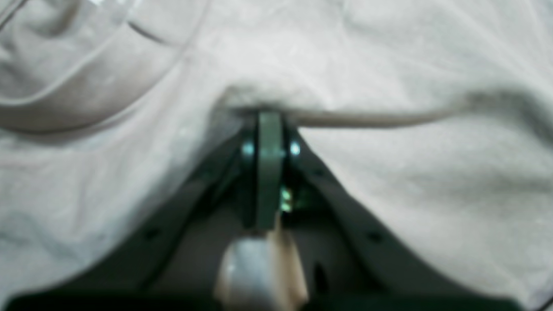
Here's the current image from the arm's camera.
I want to know how far the surface at [47, 266] is from the camera. about 111mm
Estimate depth: the surface at [176, 235]. about 63mm
depth from camera for the surface at [275, 10] about 123mm
Tell me the depth offset from the surface at [270, 128] to the surface at [490, 66]. about 28mm
How far back from the lens is the surface at [18, 268]? about 110mm
For this image, determine the depth of the surface at [348, 230]. about 68mm
In the actual world, the surface at [176, 235] is how far from the surface at [490, 66]? about 150mm
Kindly provide the distance between the surface at [275, 10] and the surface at [270, 128]. about 60mm
